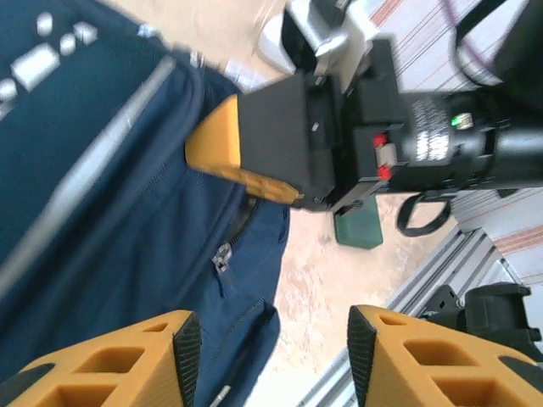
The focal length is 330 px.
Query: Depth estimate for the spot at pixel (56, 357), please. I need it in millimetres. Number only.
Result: 67
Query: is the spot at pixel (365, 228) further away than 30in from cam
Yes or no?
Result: no
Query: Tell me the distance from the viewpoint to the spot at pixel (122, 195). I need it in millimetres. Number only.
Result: 153
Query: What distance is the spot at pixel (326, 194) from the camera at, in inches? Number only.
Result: 6.5
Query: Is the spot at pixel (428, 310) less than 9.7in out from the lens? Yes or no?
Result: no
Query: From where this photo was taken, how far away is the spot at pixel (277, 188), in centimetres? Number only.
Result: 16.7
